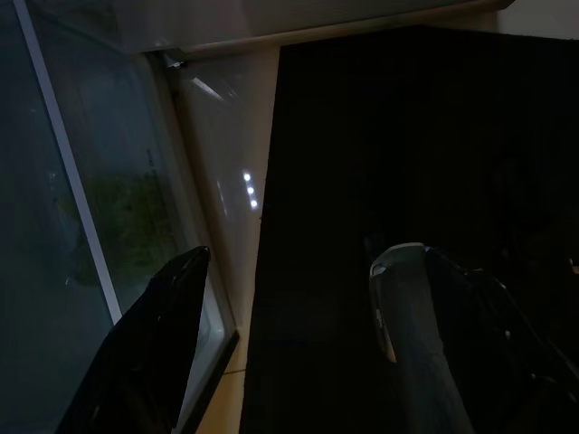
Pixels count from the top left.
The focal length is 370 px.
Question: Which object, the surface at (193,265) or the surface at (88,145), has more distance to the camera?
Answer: The surface at (88,145)

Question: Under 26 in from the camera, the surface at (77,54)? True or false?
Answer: True

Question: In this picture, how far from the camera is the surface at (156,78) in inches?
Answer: Approx. 22.8 in

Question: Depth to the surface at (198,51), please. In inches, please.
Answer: Approx. 23.4 in

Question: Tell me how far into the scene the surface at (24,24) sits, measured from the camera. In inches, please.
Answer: Approx. 13.7 in

